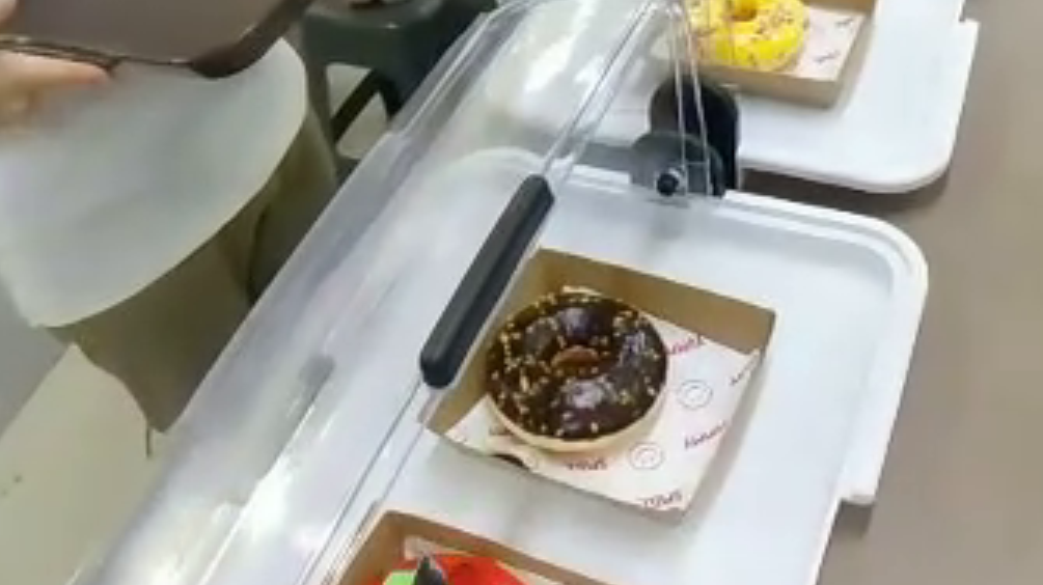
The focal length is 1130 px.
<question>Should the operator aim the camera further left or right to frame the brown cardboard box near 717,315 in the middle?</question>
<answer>Right</answer>
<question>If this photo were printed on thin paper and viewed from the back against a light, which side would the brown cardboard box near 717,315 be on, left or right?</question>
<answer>Left</answer>
